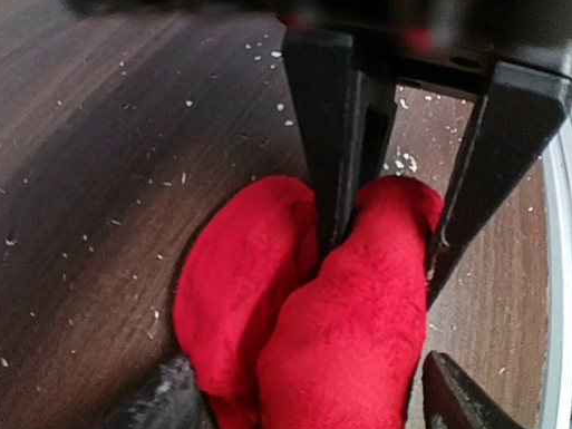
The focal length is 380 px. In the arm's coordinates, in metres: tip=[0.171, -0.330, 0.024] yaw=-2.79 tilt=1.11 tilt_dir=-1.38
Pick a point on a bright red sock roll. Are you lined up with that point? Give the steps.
Bright red sock roll: pixel (338, 361)
Where the gripper would land if it went straight down: (311, 374)
Gap right in the image ≈ -0.003 m
Gap up in the image ≈ -0.001 m
Image right, in the arm's axes = (cos(yaw), sin(yaw)) = (cos(-2.79), sin(-2.79)) = (-0.939, -0.344)
Image up, in the arm's axes = (-sin(yaw), cos(yaw)) = (0.344, -0.939)
Move = gap right × image right + gap up × image up = -0.003 × (-0.939, -0.344) + (-0.001) × (0.344, -0.939) = (0.002, 0.002) m
Target = tip + move = (0.171, -0.330) + (0.002, 0.002) = (0.173, -0.328) m
Length of the move = √(0.002² + 0.002²) = 0.003 m
Lined up (within 0.02 m)? 0.003 < 0.02, so yes
